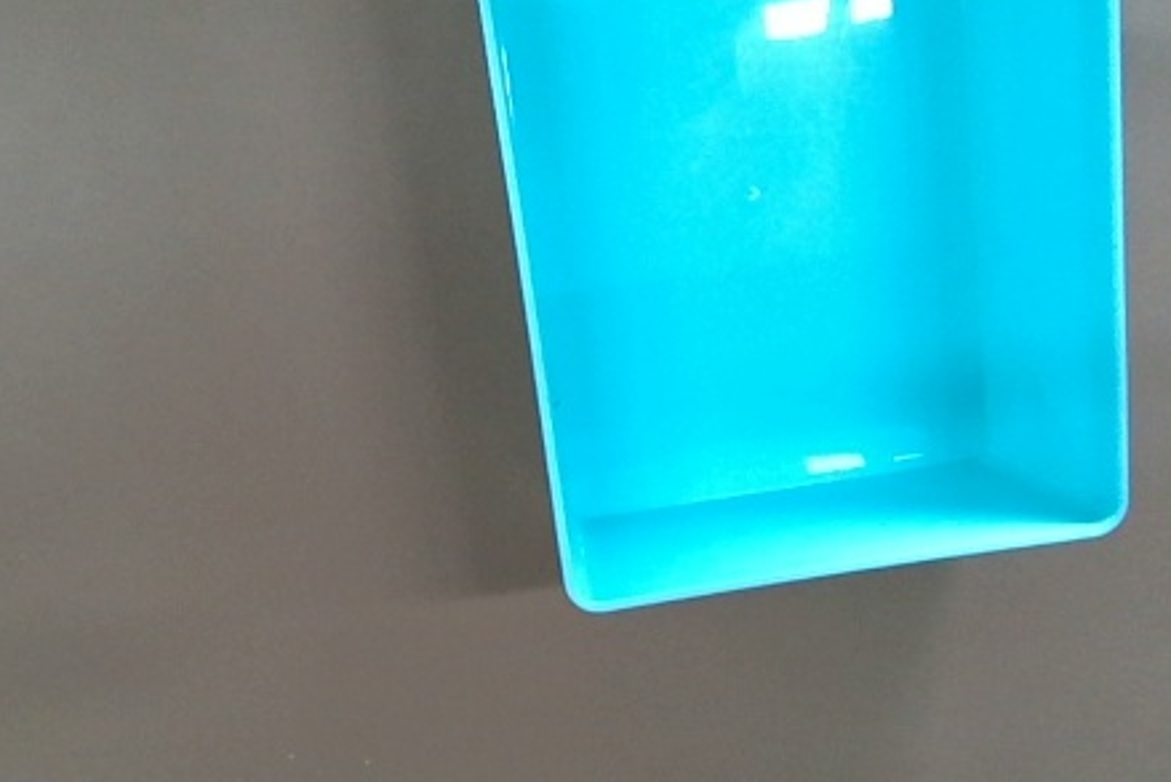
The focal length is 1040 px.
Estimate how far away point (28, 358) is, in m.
0.527
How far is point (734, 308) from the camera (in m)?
0.515
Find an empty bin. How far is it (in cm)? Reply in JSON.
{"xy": [793, 561], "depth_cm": 45.1}
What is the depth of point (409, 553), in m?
0.547
